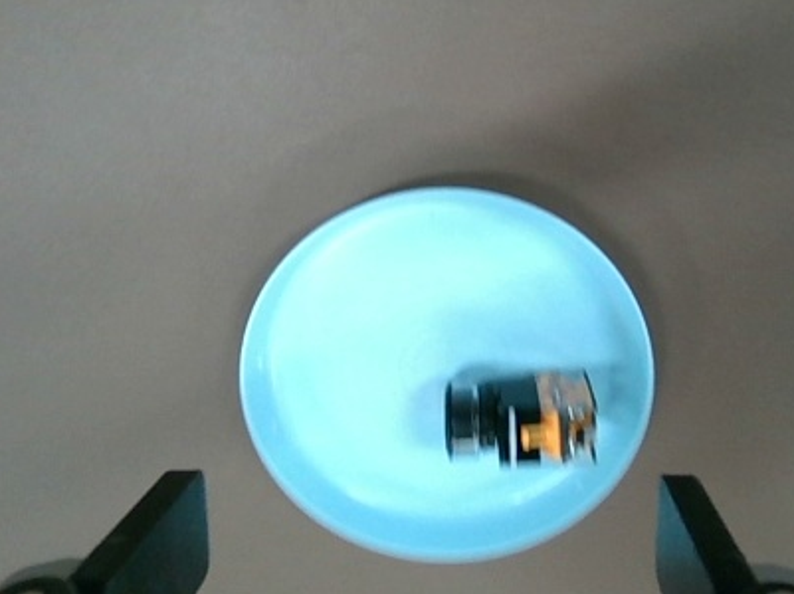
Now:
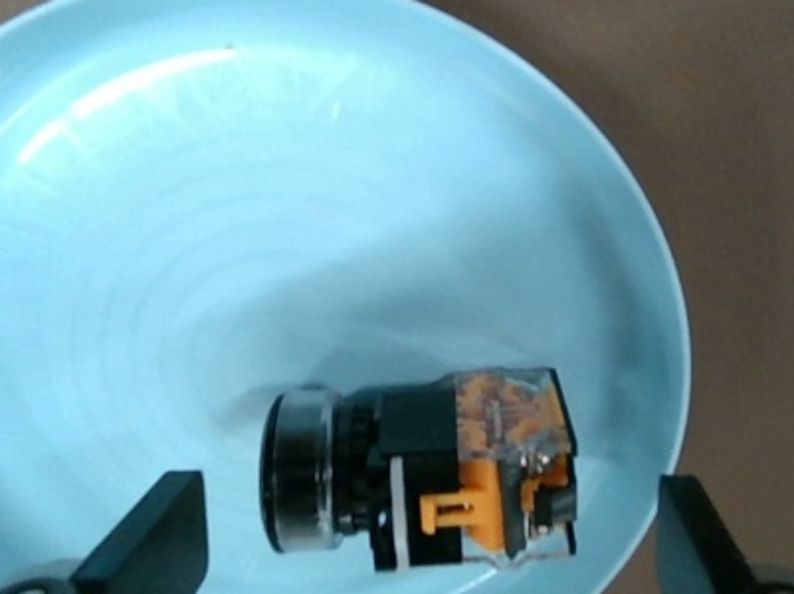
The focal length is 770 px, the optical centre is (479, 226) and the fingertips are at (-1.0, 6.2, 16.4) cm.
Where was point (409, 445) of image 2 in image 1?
[516, 403]
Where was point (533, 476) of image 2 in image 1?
[576, 422]
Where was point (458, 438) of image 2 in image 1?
[539, 402]
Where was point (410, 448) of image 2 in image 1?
[517, 404]
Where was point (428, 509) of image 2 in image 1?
[525, 434]
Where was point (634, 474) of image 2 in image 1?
[626, 425]
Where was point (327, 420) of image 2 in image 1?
[475, 393]
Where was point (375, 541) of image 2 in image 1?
[500, 449]
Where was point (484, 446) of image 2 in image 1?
[552, 406]
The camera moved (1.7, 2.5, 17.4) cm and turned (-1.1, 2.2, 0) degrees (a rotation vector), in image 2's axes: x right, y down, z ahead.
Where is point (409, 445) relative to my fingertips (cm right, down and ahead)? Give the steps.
Match in image 1: (516, 403)
Lens distortion: small
With the camera's turn undone = (516, 403) rotated by (1.1, -2.2, 0) degrees = (486, 387)
Parallax in x = 486 - 409 = 77 px
Pixels from centre = 486 - 479 = 7 px
Depth = (focal length * move right - pixels from centre * move ahead) / parallax = (770 * 1.7 - 7 * 17.4) / 77 = (1309 - 121.8) / 77 = 1187.2 / 77 = 15.4 cm
Right of the camera = (x - centre x) * depth / focal length = (409 - 479) * 15.4 / 770 = -1.4 cm
Down from the camera = (y - centre y) * depth / focal length = (445 - 226) * 15.4 / 770 = 4.4 cm
From the fingertips = (right, down, depth) - fingertips = (-1.4, 4.4, 15.4) - (-1.0, 6.2, 16.4) = (-0.4, -1.8, -1.0) cm
Between the fingers? no
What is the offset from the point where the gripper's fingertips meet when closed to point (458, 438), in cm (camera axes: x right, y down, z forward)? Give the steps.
Match in image 1: (539, 402)
Lens distortion: small
With the camera's turn undone = (539, 402) rotated by (1.1, -2.2, 0) degrees = (509, 386)
Parallax in y = 386 - 438 = -52 px
Pixels from centre = 386 - 226 = 160 px
Depth = (focal length * move down - pixels from centre * move ahead) / parallax = (770 * 2.5 - 160 * 17.4) / (-52) = (1925 - 2784) / (-52) = -859 / (-52) = 16.5 cm
Right of the camera = (x - centre x) * depth / focal length = (458 - 479) * 16.5 / 770 = -0.5 cm
Down from the camera = (y - centre y) * depth / focal length = (438 - 226) * 16.5 / 770 = 4.5 cm
From the fingertips = (right, down, depth) - fingertips = (-0.5, 4.5, 16.5) - (-1.0, 6.2, 16.4) = (0.5, -1.7, 0.1) cm
Between the fingers? maybe
